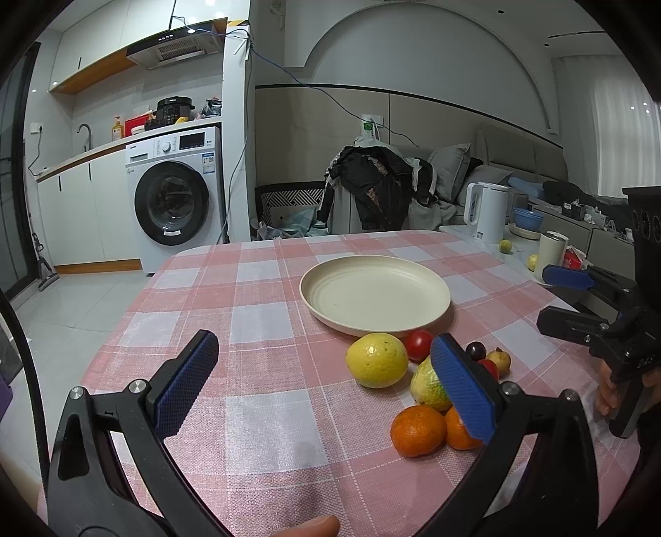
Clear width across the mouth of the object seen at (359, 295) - 18.7 cm
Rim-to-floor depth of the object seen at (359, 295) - 2.2 cm
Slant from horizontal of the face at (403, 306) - 1 deg
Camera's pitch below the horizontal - 25 deg
